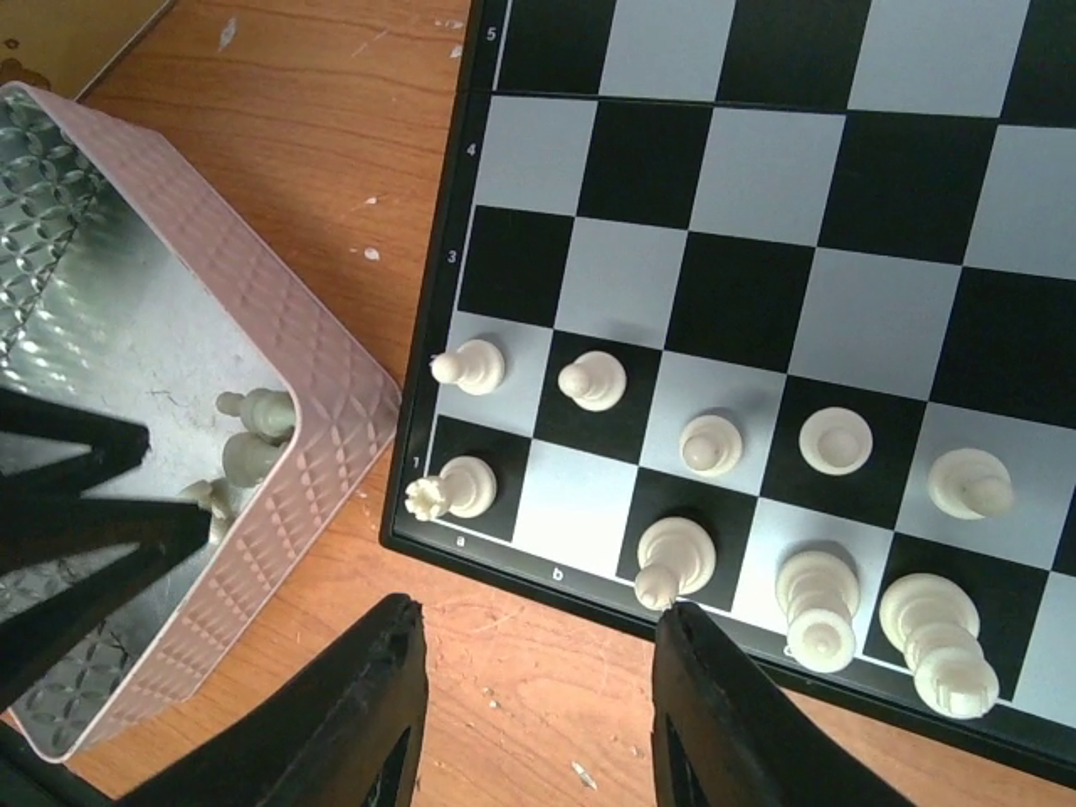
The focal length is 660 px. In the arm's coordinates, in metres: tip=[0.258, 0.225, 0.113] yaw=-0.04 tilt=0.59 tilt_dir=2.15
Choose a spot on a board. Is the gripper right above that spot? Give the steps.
Board: pixel (801, 209)
Going straight down, the gripper lands at: (663, 521)
Gap right in the image ≈ 0.034 m
Gap up in the image ≈ 0.077 m
Image right, in the arm's axes = (cos(yaw), sin(yaw)) = (cos(-0.04), sin(-0.04)) = (0.999, -0.040)
Image up, in the arm's axes = (-sin(yaw), cos(yaw)) = (0.040, 0.999)
Move = gap right × image right + gap up × image up = 0.034 × (0.999, -0.040) + 0.077 × (0.040, 0.999) = (0.037, 0.076) m
New position = tip + move = (0.258, 0.225) + (0.037, 0.076) = (0.295, 0.301) m
Length of the move = √(0.037² + 0.076²) = 0.085 m
Lined up (within 0.02 m)? 0.085 ≥ 0.02, so no
